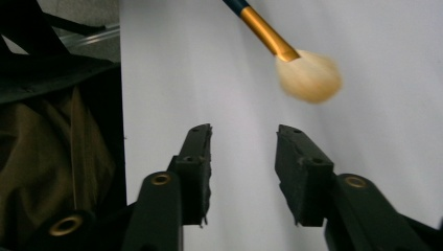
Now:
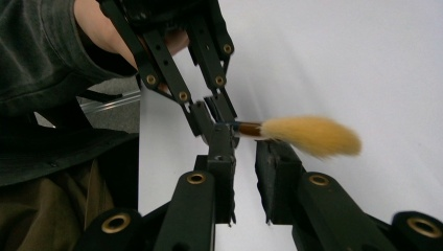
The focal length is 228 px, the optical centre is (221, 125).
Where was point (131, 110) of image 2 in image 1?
[116, 44]
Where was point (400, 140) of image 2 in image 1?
[417, 60]
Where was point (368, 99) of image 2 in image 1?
[386, 14]
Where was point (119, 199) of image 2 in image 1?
[106, 128]
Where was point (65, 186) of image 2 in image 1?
[45, 113]
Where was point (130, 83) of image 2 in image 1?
[112, 13]
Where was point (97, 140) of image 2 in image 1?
[77, 67]
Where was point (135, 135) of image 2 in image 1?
[119, 63]
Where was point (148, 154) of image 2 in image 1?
[132, 74]
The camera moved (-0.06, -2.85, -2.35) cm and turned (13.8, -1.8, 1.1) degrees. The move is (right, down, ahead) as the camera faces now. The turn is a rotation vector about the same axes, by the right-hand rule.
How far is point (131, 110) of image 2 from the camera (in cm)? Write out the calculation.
Match in image 1: (116, 44)
Lens distortion: small
With the camera's turn undone = (116, 44) rotated by (-13.8, 1.8, -1.1) degrees = (129, 104)
Parallax in y = 104 − 110 = -6 px, too small to triangulate
Depth ≈ 126.5 cm
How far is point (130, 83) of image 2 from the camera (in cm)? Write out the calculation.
Match in image 1: (112, 13)
Lens distortion: small
With the camera's turn undone = (112, 13) rotated by (-13.8, 1.8, -1.1) degrees = (127, 78)
Parallax in y = 78 − 83 = -5 px, too small to triangulate
Depth ≈ 138.9 cm
